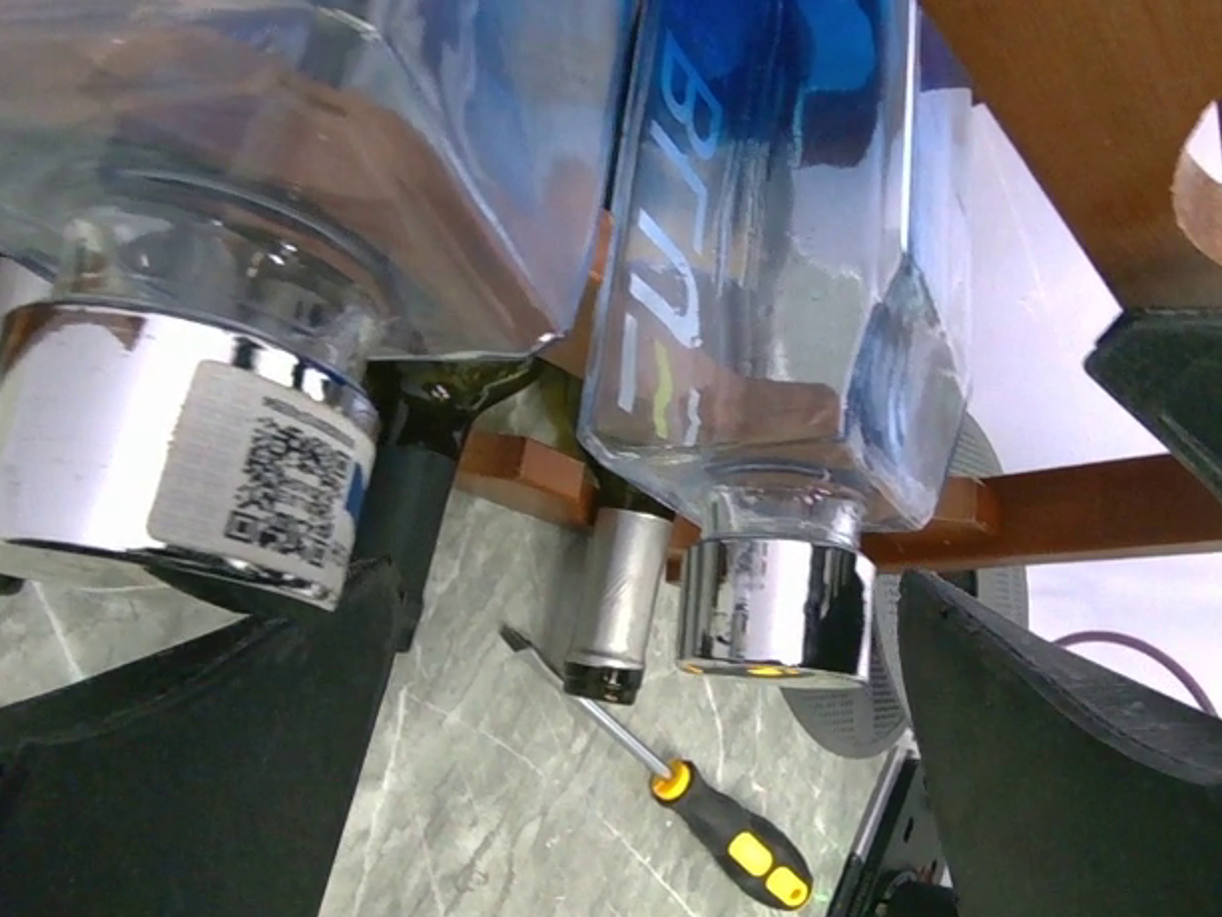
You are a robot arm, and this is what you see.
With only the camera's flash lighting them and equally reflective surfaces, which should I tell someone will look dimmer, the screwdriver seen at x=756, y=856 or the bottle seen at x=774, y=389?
the screwdriver
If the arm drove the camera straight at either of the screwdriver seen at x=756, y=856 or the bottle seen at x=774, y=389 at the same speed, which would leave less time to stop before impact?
the bottle
